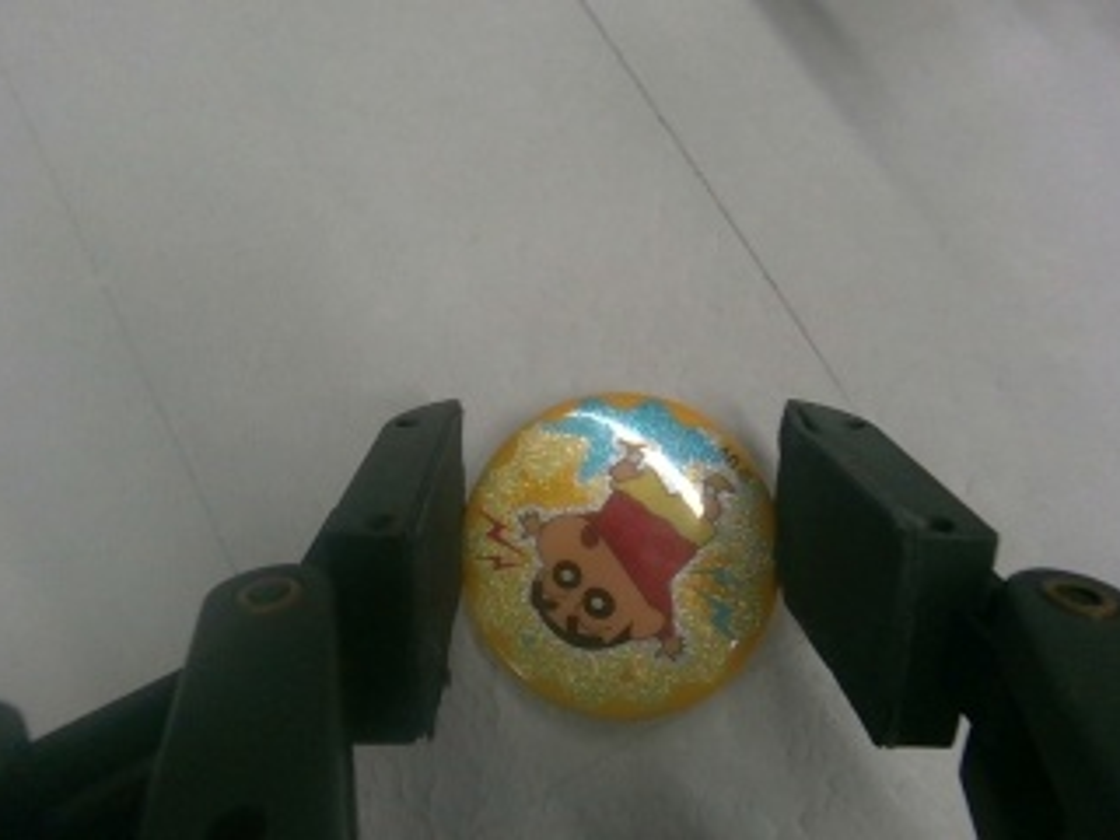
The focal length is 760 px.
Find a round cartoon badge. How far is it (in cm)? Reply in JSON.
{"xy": [621, 586], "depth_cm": 8.5}
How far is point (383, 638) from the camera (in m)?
0.072
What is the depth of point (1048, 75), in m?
0.126
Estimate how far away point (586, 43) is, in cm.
12.8
